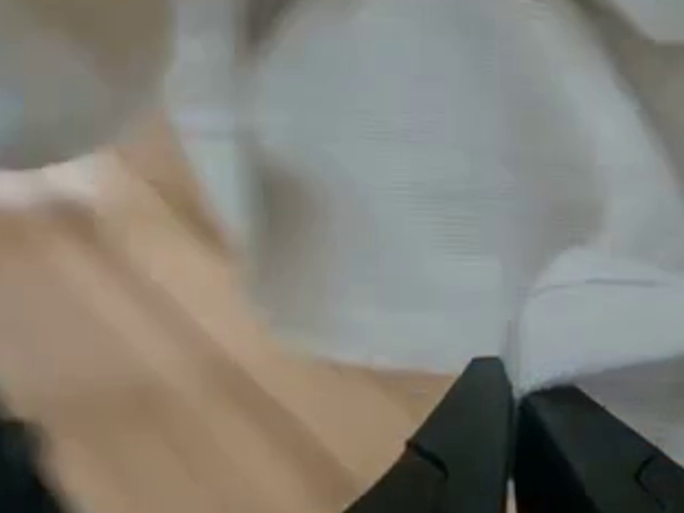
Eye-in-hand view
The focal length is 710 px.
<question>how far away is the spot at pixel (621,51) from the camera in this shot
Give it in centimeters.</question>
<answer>Roughly 17.3 cm from the viewpoint.</answer>
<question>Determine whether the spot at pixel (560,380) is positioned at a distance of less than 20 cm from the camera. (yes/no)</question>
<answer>Yes</answer>
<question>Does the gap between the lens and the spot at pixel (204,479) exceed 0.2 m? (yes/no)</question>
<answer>Yes</answer>
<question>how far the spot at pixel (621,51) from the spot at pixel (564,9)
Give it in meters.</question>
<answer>Close to 0.018 m.</answer>
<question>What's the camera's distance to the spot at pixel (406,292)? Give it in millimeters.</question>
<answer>232 mm, roughly.</answer>
